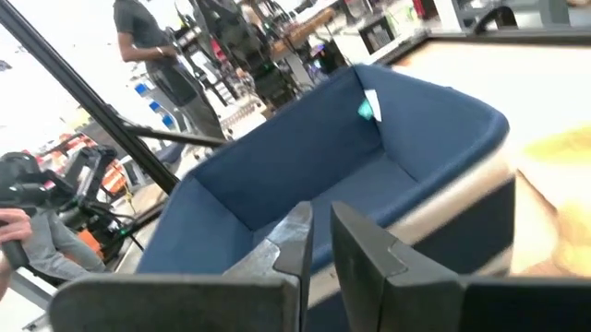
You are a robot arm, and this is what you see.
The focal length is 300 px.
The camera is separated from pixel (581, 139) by 26.6 cm.
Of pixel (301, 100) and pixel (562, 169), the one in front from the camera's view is pixel (562, 169).
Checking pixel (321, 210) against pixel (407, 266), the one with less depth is pixel (407, 266).
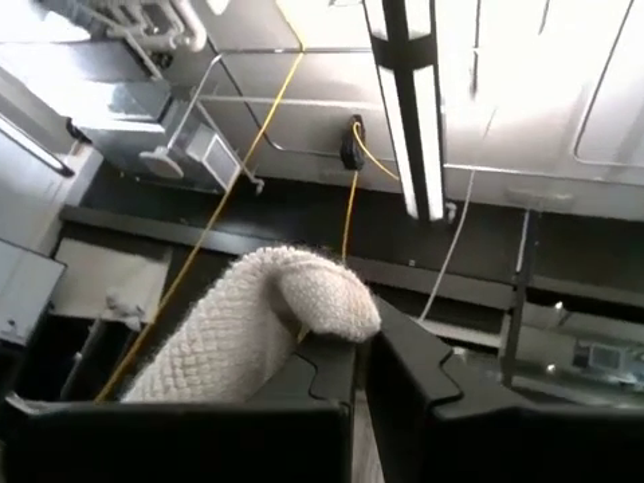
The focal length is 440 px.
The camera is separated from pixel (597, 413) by 3.5 cm.
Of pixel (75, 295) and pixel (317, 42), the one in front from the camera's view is pixel (317, 42).
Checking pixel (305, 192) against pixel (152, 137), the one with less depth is pixel (152, 137).
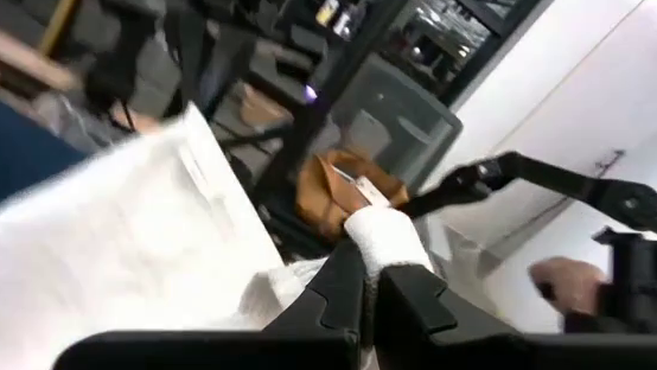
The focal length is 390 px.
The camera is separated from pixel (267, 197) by 85.0 cm.
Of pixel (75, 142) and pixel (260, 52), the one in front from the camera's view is pixel (260, 52).
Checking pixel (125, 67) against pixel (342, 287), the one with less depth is pixel (342, 287).
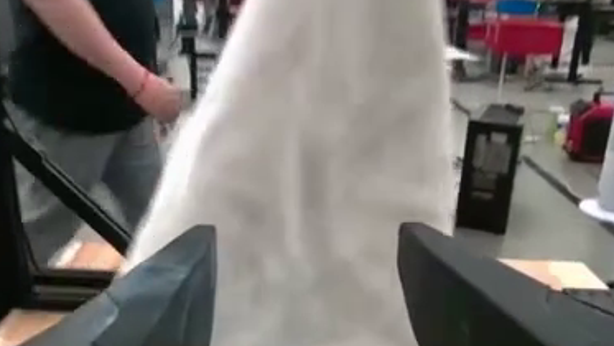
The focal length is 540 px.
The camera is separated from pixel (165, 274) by 7.7 cm.
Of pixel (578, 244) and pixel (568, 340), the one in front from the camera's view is pixel (568, 340).
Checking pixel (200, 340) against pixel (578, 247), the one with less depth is pixel (200, 340).
